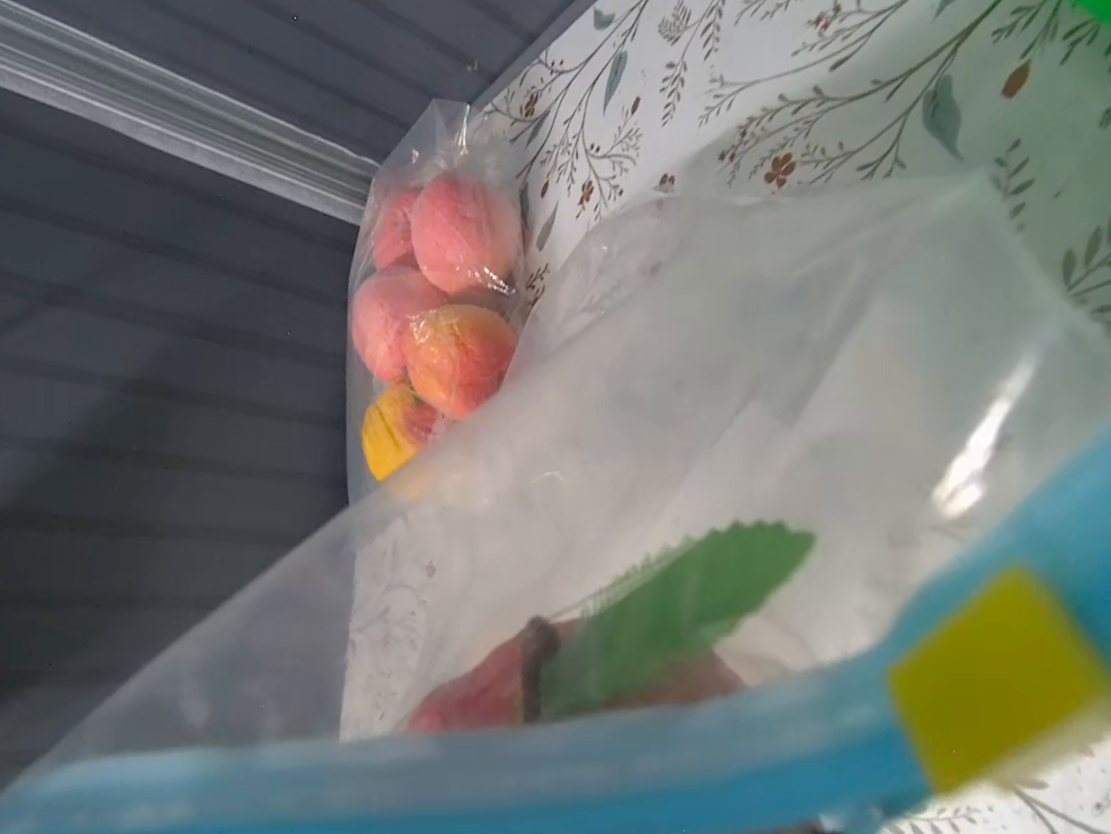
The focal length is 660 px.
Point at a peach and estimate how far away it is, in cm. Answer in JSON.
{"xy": [463, 340], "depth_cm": 39.0}
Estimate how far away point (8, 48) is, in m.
0.499
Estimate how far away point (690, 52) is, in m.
0.341
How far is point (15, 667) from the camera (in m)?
0.501
